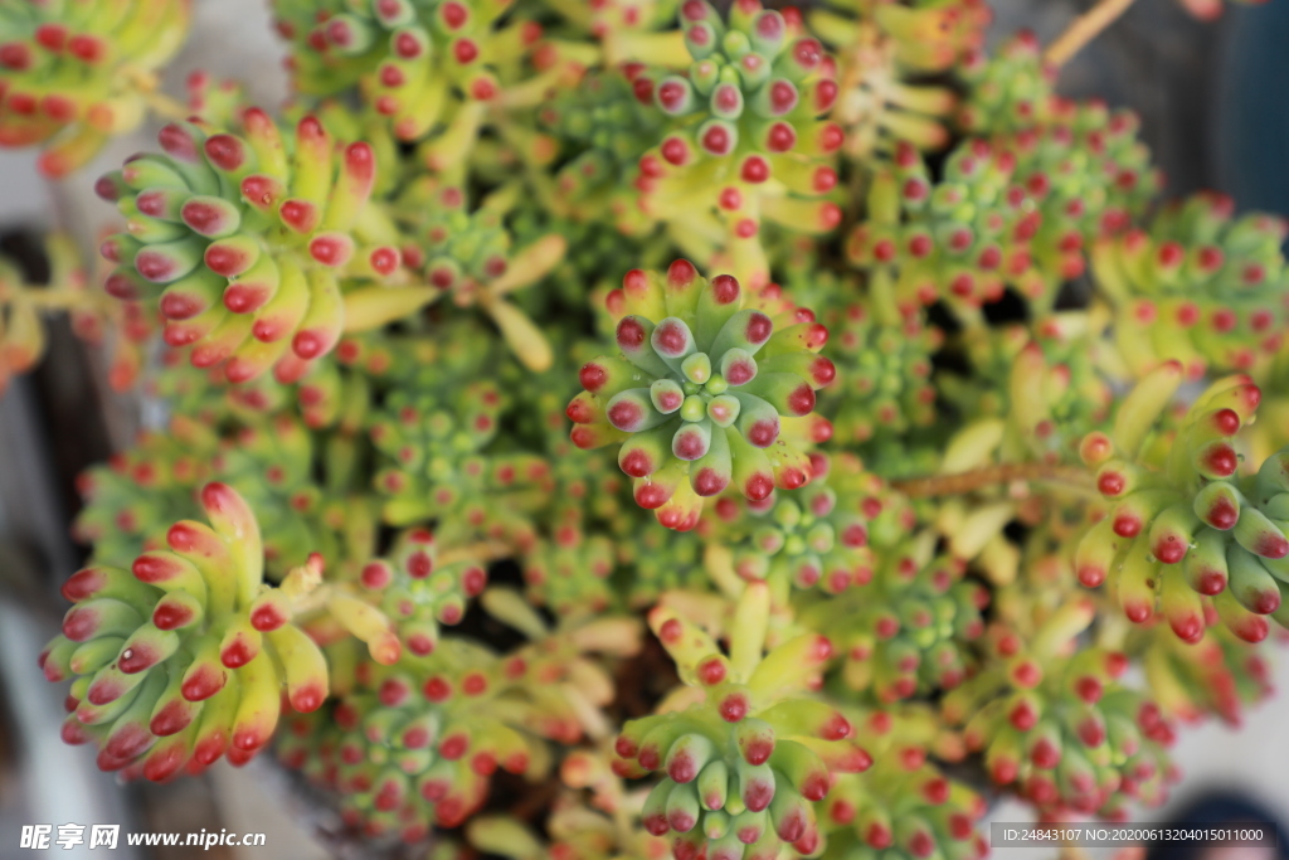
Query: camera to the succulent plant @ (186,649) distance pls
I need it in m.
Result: 0.171 meters
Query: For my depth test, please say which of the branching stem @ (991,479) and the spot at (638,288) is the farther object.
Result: The branching stem @ (991,479)
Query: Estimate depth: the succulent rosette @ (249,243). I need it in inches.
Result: 6.8 inches
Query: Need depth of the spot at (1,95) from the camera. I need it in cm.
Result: 19.8 centimeters
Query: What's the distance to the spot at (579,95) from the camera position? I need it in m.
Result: 0.203 meters
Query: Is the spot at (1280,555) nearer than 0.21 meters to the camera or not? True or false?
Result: True
